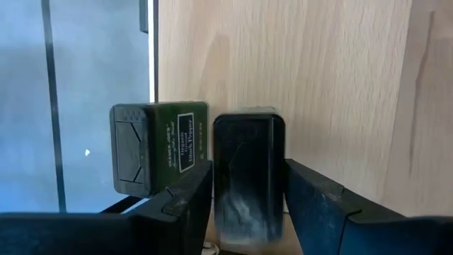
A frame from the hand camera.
Determine which is closer to the fingertips between the green black-pepper tin at pixel (159, 147) and the dark square tin at pixel (248, 166). Answer in a sentence. Of the green black-pepper tin at pixel (159, 147) and the dark square tin at pixel (248, 166), the one the claw is nearest to is the dark square tin.
